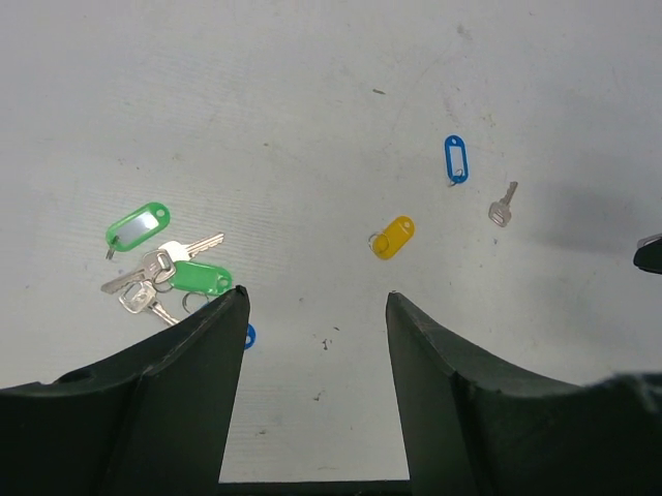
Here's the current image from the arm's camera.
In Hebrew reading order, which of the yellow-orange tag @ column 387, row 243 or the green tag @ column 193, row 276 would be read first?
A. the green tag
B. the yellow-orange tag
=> B. the yellow-orange tag
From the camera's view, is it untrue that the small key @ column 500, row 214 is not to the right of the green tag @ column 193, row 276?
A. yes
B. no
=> A. yes
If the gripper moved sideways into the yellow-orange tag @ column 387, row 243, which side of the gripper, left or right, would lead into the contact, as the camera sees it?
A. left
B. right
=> B. right
